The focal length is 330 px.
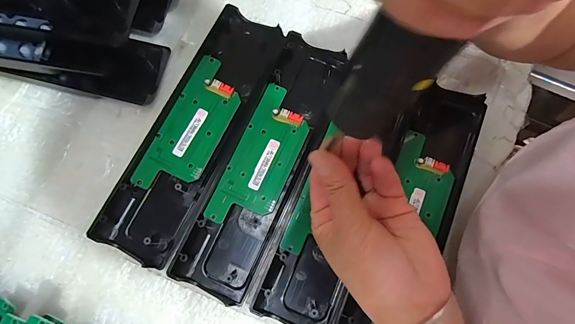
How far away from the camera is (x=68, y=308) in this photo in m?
0.281

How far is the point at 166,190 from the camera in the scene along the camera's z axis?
0.301 meters

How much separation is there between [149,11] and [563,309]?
37.8 centimetres

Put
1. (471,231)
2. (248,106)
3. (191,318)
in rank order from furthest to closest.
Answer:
(248,106) → (191,318) → (471,231)

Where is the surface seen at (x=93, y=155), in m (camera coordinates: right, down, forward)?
(-0.183, -0.006, 0.311)

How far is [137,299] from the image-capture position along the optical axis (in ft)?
0.931

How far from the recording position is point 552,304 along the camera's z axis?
16.7 cm

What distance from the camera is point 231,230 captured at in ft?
0.969

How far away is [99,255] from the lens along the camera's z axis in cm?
29.2

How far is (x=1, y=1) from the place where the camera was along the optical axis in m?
0.289

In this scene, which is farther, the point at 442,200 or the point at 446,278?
the point at 442,200

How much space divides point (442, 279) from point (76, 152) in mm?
323

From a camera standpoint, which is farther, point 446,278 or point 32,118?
point 32,118

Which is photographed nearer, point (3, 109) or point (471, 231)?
point (471, 231)

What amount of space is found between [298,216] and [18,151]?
27.1cm

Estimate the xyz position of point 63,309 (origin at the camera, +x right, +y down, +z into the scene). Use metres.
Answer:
(-0.190, 0.125, 0.281)

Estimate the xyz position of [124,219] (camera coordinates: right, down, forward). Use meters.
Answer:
(-0.145, 0.051, 0.293)

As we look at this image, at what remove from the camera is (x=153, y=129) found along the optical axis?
0.308 meters

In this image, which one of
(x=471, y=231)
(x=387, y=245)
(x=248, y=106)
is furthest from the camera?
(x=248, y=106)

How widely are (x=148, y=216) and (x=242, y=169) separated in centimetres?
9.4

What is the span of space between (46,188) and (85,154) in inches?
1.77

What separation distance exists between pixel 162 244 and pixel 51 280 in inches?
3.92

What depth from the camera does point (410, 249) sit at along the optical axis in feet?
0.672
